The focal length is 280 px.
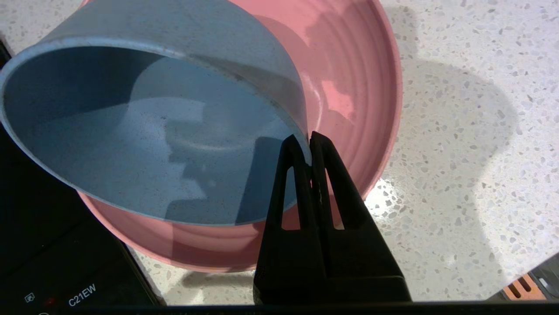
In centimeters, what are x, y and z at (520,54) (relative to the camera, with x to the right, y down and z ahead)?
(15.6, -6.8, 18.3)

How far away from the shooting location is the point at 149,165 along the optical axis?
17.1 cm

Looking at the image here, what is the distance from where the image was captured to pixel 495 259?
176 millimetres

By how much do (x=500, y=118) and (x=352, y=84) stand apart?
10.0cm

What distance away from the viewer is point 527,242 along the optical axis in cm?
17.5

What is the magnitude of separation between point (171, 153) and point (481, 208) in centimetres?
19.9

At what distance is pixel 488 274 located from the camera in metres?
0.18

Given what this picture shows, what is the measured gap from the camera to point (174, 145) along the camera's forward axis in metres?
0.18

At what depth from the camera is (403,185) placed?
0.18 metres

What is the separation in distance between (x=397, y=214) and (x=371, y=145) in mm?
53

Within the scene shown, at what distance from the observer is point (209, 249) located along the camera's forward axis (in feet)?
0.57

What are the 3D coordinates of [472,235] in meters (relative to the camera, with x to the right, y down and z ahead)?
(0.122, 0.047, 0.178)

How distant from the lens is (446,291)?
0.18 m

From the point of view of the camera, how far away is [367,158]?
16.0 centimetres

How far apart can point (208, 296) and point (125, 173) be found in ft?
0.31

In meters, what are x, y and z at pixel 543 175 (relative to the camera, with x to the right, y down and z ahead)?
(0.166, 0.009, 0.177)

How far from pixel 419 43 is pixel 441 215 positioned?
113 mm

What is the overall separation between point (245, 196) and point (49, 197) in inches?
5.59
